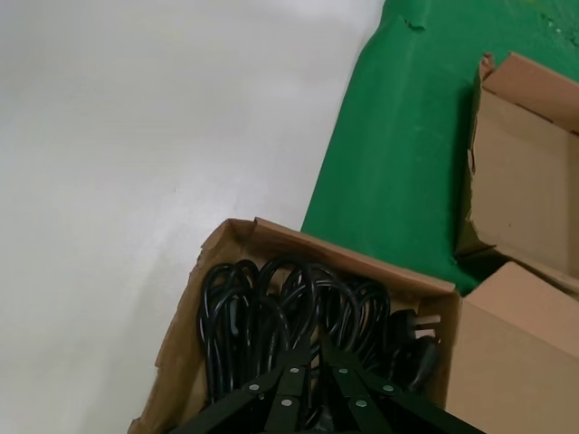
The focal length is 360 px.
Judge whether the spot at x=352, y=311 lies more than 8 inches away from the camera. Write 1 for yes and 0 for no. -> 1
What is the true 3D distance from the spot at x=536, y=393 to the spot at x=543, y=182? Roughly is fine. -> The distance is about 10 inches.
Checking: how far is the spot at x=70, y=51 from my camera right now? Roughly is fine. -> It's 14 inches away.
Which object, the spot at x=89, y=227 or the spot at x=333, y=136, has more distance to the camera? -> Farther: the spot at x=333, y=136
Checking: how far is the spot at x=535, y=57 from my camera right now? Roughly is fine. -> 20 inches.
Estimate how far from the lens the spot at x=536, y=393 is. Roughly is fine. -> About 12 inches from the camera.
